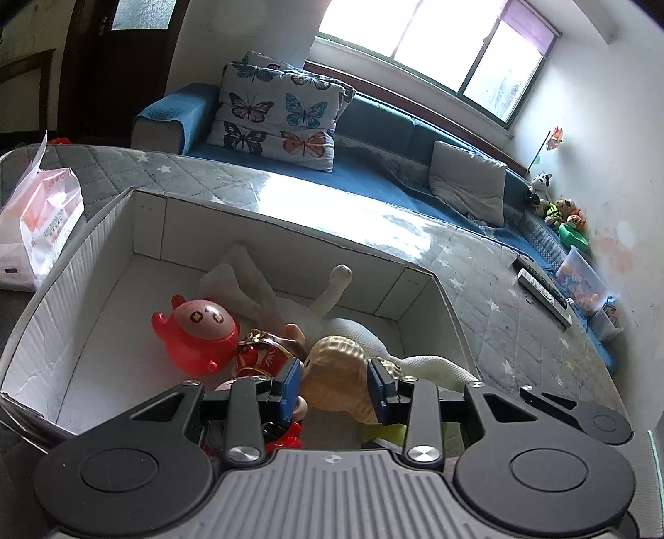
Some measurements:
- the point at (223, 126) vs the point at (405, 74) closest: The point at (223, 126)
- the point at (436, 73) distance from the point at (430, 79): 10.5cm
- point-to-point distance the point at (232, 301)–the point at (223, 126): 130.7cm
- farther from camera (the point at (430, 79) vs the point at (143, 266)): The point at (430, 79)
